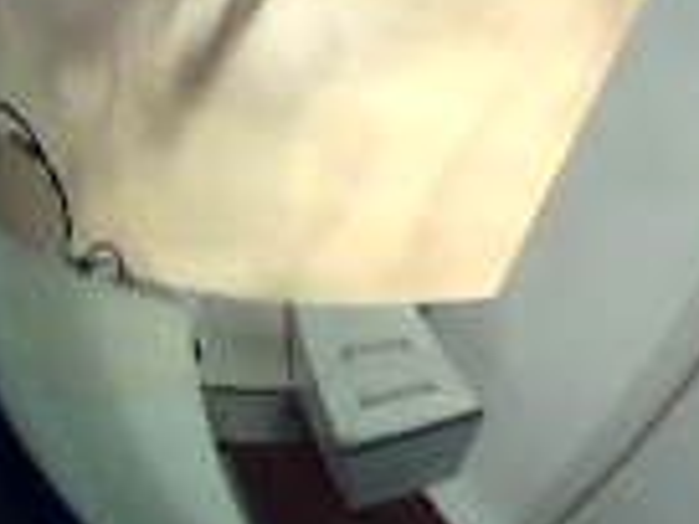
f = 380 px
What's the z-distance of the surface at x=341, y=290 from the camera? (in cm)

about 36.7 cm

camera to the surface at x=346, y=285 distance pls
(in cm)

about 36.5 cm

Let me know whether the surface at x=588, y=321 is farther from the camera than 100 cm. Answer yes or no.

no

Is distance camera to the surface at x=316, y=95 smaller than 40 cm? Answer yes or no.

yes

